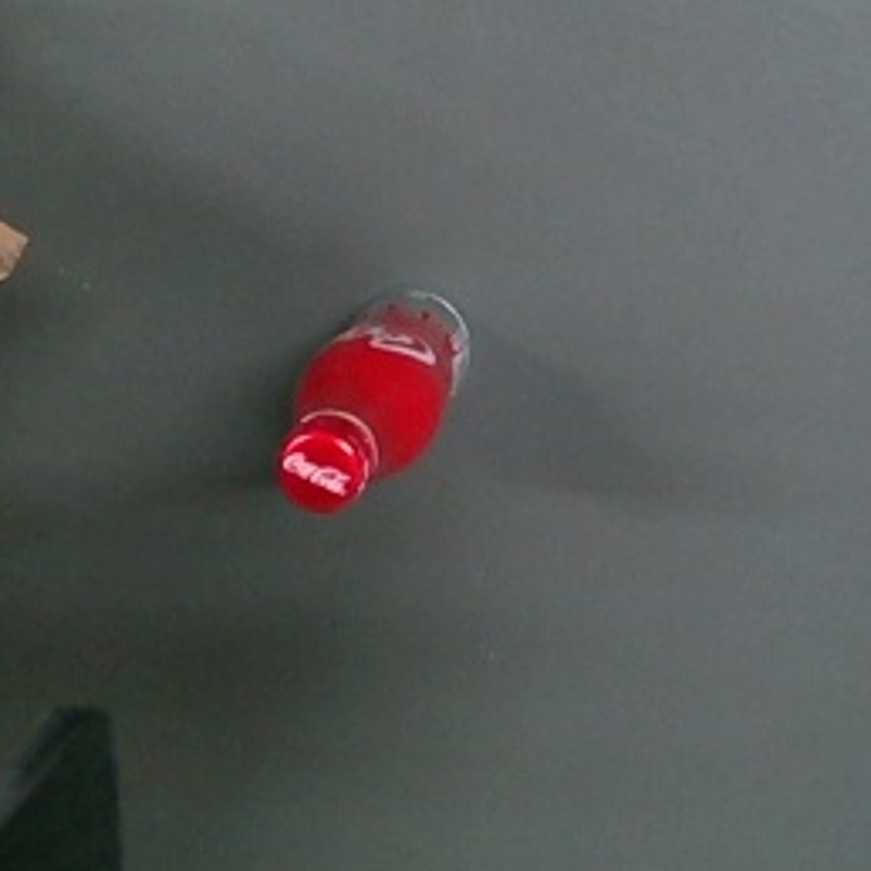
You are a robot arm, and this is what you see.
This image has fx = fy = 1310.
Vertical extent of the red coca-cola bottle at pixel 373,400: 0.185 meters
